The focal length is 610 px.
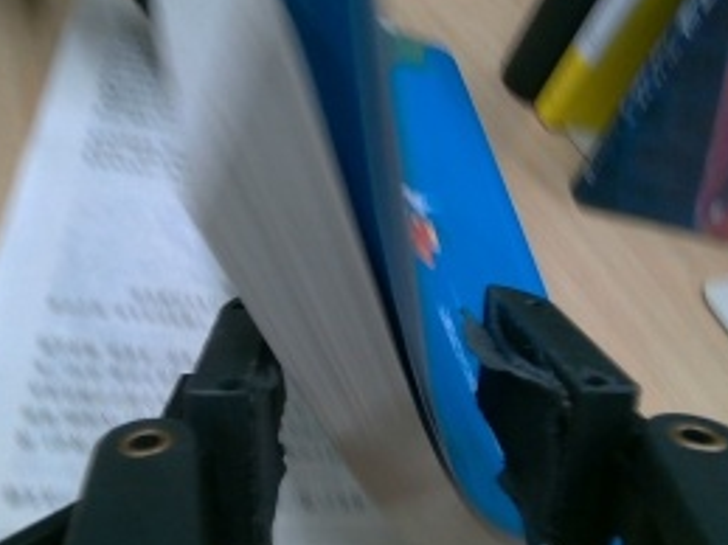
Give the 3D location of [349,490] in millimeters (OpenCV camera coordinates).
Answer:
(-4, 62, 172)

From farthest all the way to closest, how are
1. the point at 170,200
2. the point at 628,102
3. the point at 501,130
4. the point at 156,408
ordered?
the point at 501,130 > the point at 628,102 > the point at 170,200 > the point at 156,408

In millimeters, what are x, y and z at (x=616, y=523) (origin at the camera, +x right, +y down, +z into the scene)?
(31, 31, 76)

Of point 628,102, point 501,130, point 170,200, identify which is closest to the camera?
point 170,200

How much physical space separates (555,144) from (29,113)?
252mm

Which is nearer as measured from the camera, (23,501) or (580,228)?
(23,501)

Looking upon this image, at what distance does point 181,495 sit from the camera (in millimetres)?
58

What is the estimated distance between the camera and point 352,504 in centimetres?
17.0

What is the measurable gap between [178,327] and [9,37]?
16.1 cm

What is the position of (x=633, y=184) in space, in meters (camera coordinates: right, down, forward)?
(0.126, -0.041, 0.295)

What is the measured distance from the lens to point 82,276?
0.618 feet

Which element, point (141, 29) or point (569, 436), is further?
point (141, 29)

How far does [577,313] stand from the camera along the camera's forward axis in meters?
0.252

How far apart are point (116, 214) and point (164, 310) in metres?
0.044

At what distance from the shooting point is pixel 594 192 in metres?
0.296

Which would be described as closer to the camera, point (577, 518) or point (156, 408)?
point (577, 518)

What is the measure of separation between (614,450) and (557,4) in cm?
30.1

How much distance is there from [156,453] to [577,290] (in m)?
0.226

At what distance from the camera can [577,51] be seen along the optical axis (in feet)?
1.031

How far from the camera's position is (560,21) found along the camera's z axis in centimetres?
32.2

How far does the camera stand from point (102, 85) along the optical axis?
9.89 inches

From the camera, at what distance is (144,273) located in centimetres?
19.6
